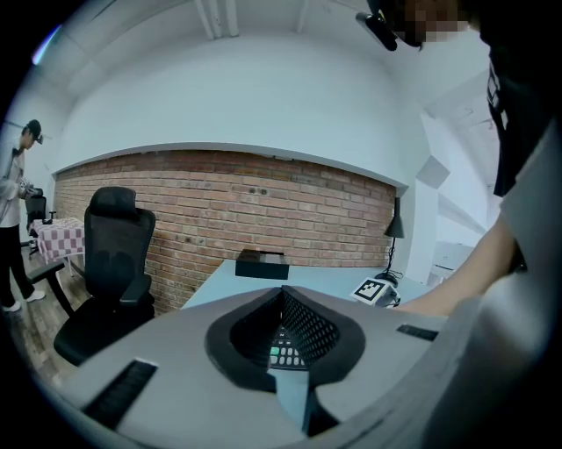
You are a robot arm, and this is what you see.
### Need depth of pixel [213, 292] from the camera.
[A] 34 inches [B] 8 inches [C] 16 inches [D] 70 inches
[C] 16 inches

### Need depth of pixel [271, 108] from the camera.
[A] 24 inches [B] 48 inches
[A] 24 inches

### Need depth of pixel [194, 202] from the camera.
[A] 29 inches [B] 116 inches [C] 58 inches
[A] 29 inches

